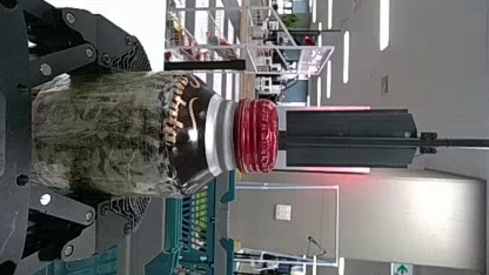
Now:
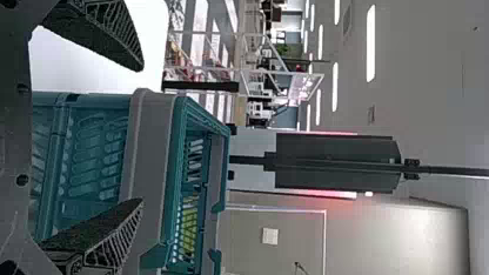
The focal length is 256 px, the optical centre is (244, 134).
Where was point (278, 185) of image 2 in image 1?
[289, 163]
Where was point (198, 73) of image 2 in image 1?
[203, 52]
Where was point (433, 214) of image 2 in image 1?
[449, 186]
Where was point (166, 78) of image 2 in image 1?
[171, 59]
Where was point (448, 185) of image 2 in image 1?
[466, 155]
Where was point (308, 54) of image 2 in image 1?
[317, 24]
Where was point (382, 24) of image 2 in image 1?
out of view
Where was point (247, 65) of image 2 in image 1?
[253, 40]
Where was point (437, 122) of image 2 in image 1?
[457, 91]
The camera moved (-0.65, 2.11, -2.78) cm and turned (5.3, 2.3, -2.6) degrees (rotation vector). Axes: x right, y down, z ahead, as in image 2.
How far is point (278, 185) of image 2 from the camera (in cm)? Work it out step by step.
In image 1: (289, 163)
Lens distortion: small
Corrected for the turn = (289, 163) rotated by (-5.3, -2.3, 2.6) degrees = (277, 189)
Disparity in y = 189 - 185 = 4 px, too small to triangulate
Depth by eye ≈ 156.9 cm
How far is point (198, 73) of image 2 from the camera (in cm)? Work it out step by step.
In image 1: (203, 52)
Lens distortion: small
Corrected for the turn = (203, 52) rotated by (-5.3, -2.3, 2.6) degrees = (197, 75)
Disparity in y = 75 - 73 = 2 px, too small to triangulate
Depth by eye ≈ 216.6 cm
